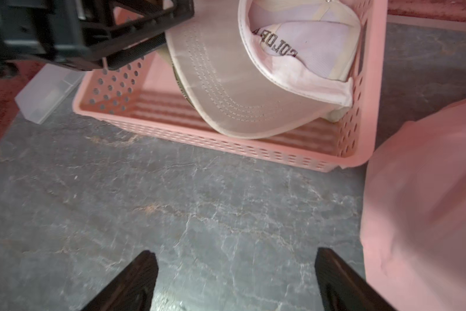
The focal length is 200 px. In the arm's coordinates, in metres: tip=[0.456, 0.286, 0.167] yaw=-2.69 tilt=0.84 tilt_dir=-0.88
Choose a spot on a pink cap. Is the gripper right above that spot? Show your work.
Pink cap: at (442, 205)
Spot straight below the gripper: (266, 240)
Error right in the image ≈ 0.128 m
Error up in the image ≈ 0.029 m
Image right, in the arm's axes = (cos(yaw), sin(yaw)) = (cos(-2.69), sin(-2.69)) = (-0.900, -0.436)
Image up, in the arm's axes = (-sin(yaw), cos(yaw)) = (0.436, -0.900)
Move = error right · image right + error up · image up = 0.128 · (-0.900, -0.436) + 0.029 · (0.436, -0.900) = (-0.103, -0.082) m
Target = tip + move = (0.456, 0.286) + (-0.103, -0.082) = (0.353, 0.204) m
Distance to move = √((-0.103)² + (-0.082)²) = 0.132 m
Lined up (within 0.02 m)? 0.132 ≥ 0.02, so no
